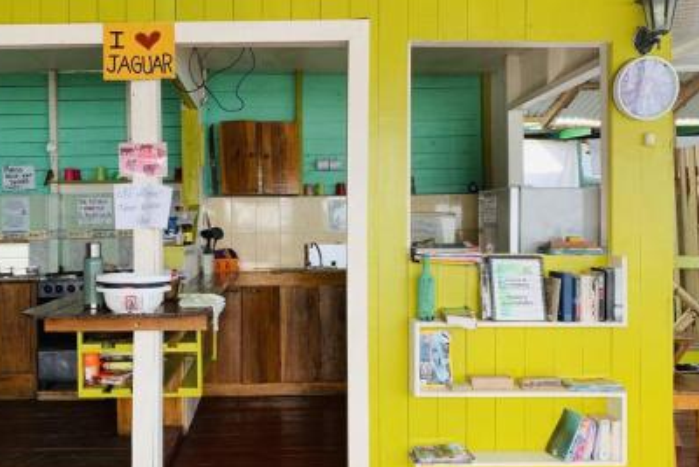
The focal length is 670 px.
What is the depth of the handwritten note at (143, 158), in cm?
358.2
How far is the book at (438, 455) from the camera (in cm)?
342.5
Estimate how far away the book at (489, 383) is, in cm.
343.9
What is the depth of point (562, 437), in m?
3.470
